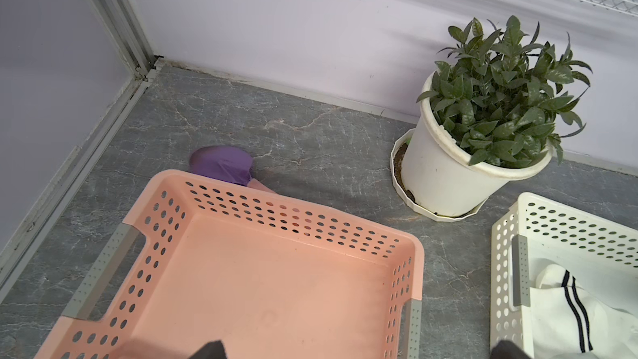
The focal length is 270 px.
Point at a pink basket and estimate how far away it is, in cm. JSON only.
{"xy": [261, 271], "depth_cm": 33.8}
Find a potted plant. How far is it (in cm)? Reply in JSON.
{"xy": [494, 100], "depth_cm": 31.2}
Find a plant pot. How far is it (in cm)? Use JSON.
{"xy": [448, 184], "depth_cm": 34.7}
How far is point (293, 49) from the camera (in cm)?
45.5
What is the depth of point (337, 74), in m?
0.484
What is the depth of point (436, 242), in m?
0.402
